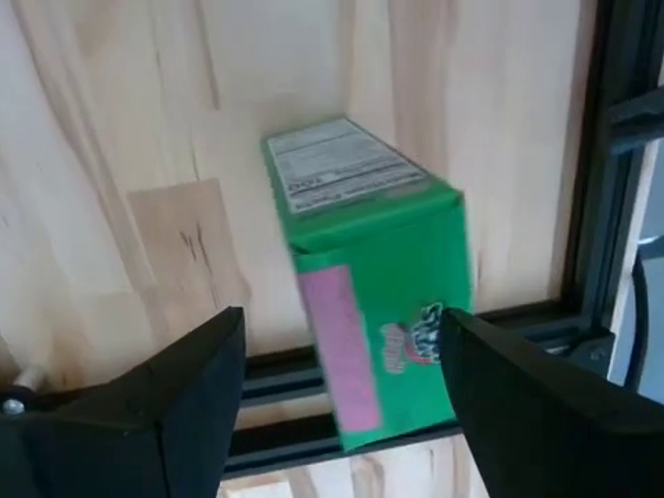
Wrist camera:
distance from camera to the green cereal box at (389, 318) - 12.1 centimetres
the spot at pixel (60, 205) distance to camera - 20.6 centimetres
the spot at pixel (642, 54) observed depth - 21.0 centimetres
